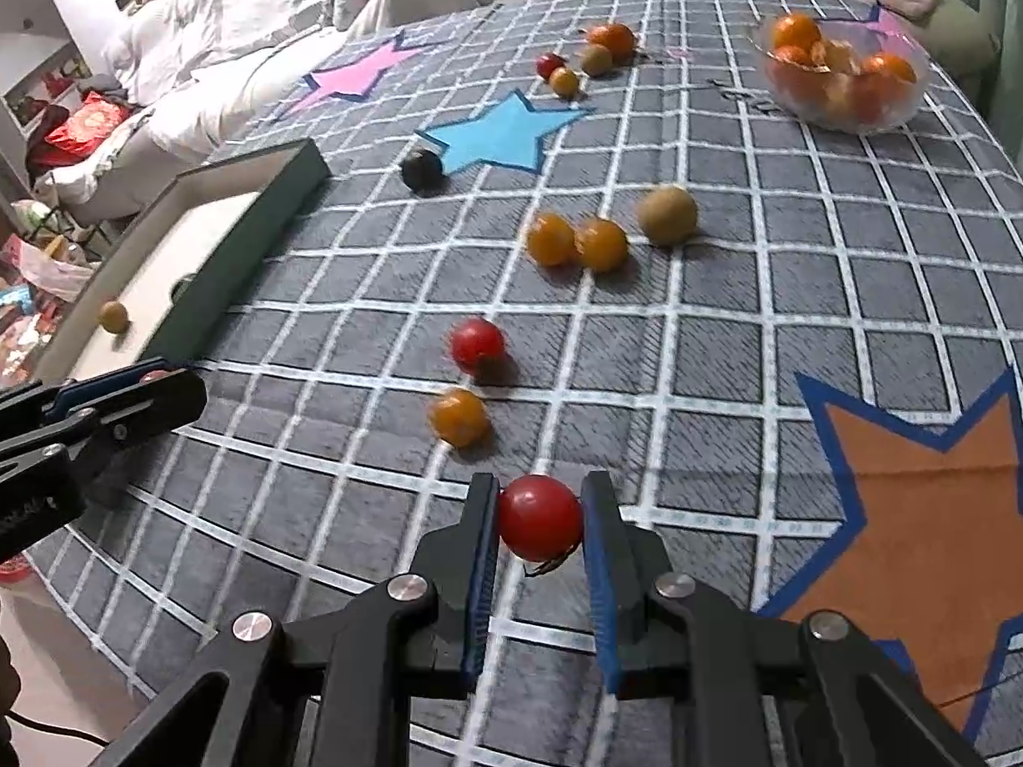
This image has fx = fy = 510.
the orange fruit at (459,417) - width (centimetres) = 2.1
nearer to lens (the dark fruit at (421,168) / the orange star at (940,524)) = orange star
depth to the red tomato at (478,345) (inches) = 7.6
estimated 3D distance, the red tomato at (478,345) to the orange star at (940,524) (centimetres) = 18.0
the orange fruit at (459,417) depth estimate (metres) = 0.179
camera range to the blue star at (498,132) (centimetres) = 32.5
